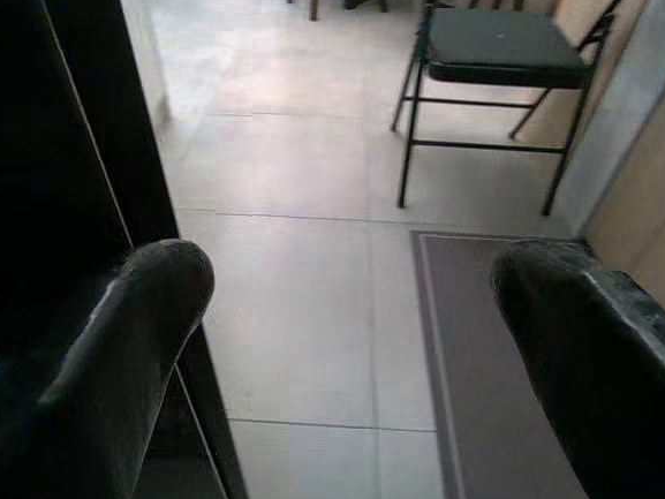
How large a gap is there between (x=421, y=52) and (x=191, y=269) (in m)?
1.253

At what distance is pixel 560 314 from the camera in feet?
0.255

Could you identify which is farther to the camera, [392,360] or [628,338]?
[392,360]

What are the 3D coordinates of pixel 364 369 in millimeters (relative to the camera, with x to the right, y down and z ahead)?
(65, 242, 941)

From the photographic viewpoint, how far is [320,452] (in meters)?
0.838

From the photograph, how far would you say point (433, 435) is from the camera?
848 millimetres

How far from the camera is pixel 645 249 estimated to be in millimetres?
1021

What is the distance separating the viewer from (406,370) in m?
0.935

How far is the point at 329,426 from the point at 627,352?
0.864 m

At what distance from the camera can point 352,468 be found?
0.820 meters

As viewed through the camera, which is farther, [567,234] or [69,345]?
[567,234]

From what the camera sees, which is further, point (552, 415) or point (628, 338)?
point (552, 415)

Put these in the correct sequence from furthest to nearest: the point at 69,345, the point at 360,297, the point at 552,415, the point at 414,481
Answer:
the point at 360,297
the point at 414,481
the point at 552,415
the point at 69,345

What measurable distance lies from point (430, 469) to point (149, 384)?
0.844 metres

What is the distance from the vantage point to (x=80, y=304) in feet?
0.223

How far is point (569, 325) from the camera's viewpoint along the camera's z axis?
7.5cm

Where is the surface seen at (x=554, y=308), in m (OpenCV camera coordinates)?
(0.038, 0.010, 0.079)

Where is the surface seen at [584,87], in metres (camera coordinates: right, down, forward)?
(0.600, -0.386, 1.105)

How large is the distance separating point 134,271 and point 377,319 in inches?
38.06

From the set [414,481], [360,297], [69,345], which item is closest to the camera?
[69,345]

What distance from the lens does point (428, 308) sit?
1.042m

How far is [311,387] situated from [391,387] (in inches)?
6.15
